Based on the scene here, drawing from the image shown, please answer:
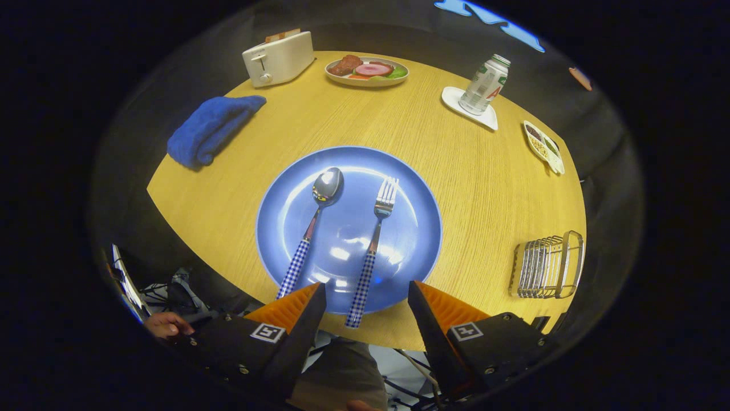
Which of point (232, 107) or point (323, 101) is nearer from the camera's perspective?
point (232, 107)

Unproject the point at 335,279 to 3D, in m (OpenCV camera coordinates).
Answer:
(-0.036, 0.082, 0.186)

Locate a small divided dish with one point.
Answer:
(544, 147)

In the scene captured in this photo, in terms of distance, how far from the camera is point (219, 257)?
18.8 cm

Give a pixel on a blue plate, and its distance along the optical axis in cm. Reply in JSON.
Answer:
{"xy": [410, 228], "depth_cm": 21.0}

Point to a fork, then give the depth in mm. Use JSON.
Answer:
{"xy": [373, 245], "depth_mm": 197}

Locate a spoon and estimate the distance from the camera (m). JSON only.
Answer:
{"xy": [327, 186], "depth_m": 0.208}

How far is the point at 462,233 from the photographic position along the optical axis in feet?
0.729

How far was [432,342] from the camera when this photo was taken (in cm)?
8.1

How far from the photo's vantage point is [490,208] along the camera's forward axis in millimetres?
238

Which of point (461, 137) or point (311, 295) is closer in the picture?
point (311, 295)

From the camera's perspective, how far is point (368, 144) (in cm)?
25.5

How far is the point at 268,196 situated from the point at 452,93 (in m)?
0.458

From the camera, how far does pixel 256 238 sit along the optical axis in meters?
0.168

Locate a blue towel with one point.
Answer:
[211,128]

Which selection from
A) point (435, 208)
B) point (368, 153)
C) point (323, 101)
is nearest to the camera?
point (435, 208)

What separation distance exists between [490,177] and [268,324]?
33.9 centimetres

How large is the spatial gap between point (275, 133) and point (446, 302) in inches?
13.28

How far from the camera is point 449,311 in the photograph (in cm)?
9.4

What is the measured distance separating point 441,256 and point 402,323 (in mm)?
105

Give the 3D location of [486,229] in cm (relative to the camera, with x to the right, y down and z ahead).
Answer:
(16.4, 2.6, 22.6)

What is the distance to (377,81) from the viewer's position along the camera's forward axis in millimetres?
284

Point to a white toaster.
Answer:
(279, 57)
